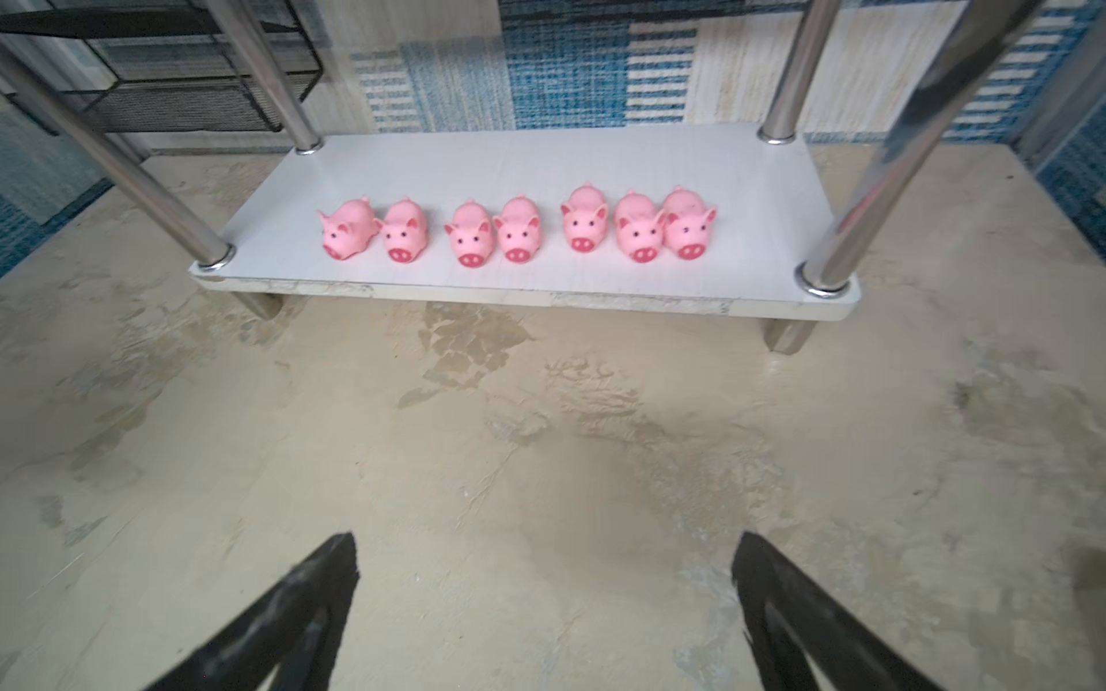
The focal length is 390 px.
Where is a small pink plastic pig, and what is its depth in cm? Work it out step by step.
Location: (470, 228)
Opposite edges: (460, 207), (484, 263)
Size in the image = sqrt((484 - 460)^2 + (263 - 207)^2) = 61 px
Real size ≈ 4.3 cm
Distance = focal length * real size / size in the image = 390 * 4.3 / 61 = 27.5 cm
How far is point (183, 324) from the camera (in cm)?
38.3
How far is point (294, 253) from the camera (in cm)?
31.9
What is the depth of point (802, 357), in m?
0.290
